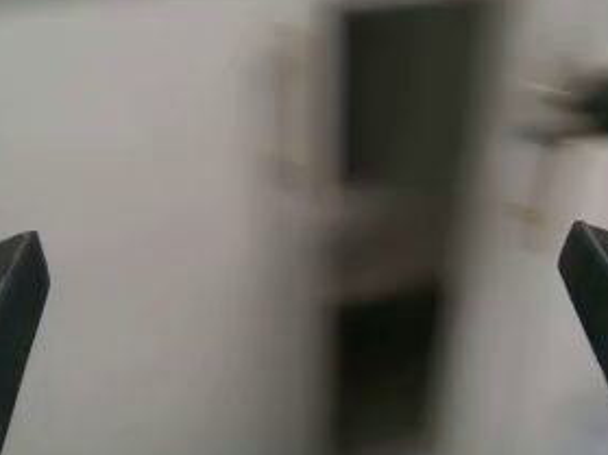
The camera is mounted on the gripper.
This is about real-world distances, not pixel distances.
The distance of the spot at (238, 162) from the spot at (197, 116) is about 63 mm.
From the viewpoint of this photo, the spot at (256, 33) is 630 mm away.
From the viewpoint of this photo, the spot at (238, 162) is 680 mm away.
Looking at the spot at (273, 168) and the spot at (81, 51), the camera sits closer to the spot at (81, 51).
Looking through the camera, the spot at (197, 223) is about 691 mm away.
Measured from the camera, the closer of the spot at (197, 116) and the spot at (408, 434) is the spot at (197, 116).
A straight line from the spot at (408, 434) to the spot at (197, 223) would be 518 mm long.
